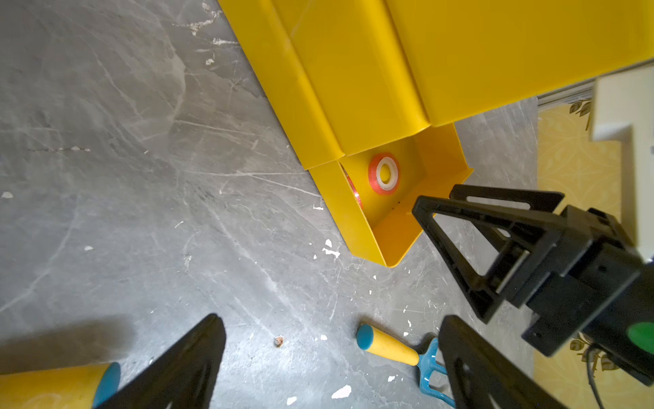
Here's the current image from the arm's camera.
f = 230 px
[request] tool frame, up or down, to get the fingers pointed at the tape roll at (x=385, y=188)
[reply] down
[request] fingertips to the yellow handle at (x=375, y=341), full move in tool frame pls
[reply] right 53 mm, down 165 mm and forward 100 mm
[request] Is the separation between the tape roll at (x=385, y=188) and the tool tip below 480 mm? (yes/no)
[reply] yes
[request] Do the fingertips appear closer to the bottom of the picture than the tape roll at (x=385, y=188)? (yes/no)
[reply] yes
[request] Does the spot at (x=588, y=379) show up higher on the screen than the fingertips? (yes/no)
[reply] no
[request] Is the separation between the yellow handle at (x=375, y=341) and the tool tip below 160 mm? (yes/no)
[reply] no
